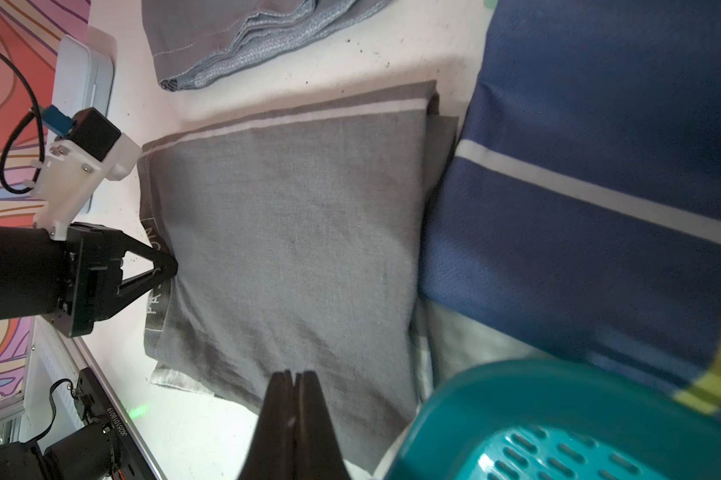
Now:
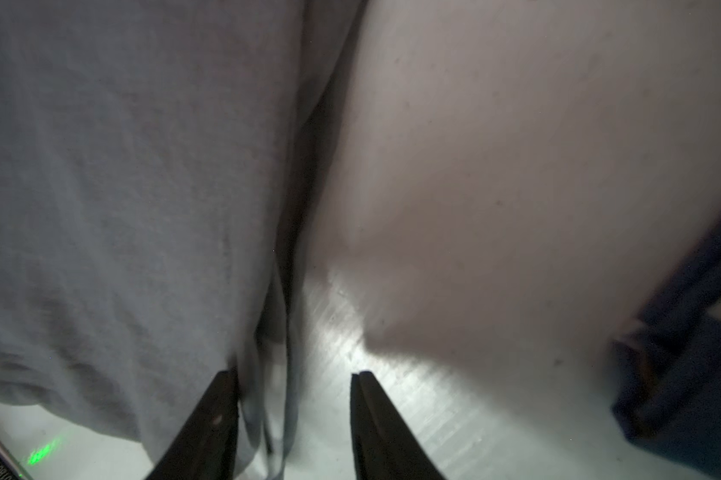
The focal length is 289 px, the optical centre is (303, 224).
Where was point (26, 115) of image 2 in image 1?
[176, 182]
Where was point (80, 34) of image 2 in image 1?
[203, 150]
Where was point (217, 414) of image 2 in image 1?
on the gripper
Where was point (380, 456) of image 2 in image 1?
on the gripper
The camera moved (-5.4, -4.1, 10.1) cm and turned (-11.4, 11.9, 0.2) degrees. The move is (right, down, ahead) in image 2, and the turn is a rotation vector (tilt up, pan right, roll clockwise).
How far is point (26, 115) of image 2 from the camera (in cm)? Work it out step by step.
Same point in image 1: (176, 182)
Lens distortion: small
Corrected for the turn = (176, 182) rotated by (11.4, -11.9, -0.2) degrees = (85, 111)
Shift in x = 85 − 26 = 59 px
Pixels from centre = 85 − 303 = -218 px
Depth = (focal length × move right − pixels from centre × move ahead) / shift = (289 × (-5.4) − (-218) × 10.1) / 59 = (-1560.6 − (-2201.8)) / 59 = 641.2 / 59 = 10.9 cm
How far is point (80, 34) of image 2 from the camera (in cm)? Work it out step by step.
Same point in image 1: (203, 150)
Lens distortion: small, but non-square pixels can throw off triangulation
Depth by eye ≈ 8.9 cm
